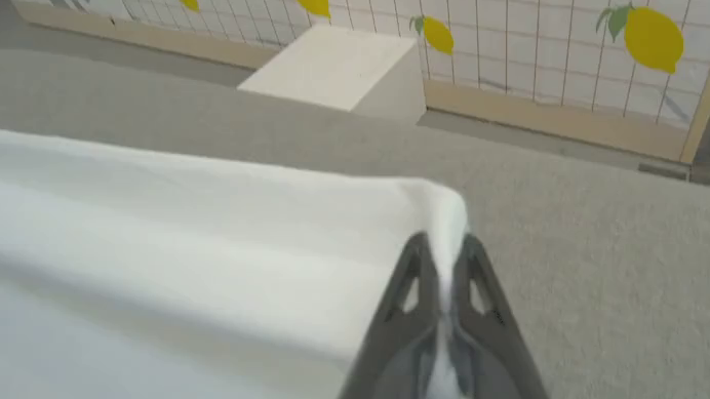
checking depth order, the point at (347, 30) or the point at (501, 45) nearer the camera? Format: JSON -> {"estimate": "point at (501, 45)"}
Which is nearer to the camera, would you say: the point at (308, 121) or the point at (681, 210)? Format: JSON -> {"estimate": "point at (681, 210)"}
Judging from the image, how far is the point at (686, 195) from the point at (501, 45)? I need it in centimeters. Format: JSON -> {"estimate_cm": 57.7}
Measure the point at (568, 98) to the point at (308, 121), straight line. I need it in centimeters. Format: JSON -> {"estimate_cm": 56.4}
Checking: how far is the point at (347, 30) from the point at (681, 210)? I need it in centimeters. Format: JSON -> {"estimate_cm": 79.1}
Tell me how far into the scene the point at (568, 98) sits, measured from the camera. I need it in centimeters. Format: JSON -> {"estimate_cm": 78.6}
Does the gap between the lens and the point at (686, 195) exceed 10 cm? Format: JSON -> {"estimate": true}
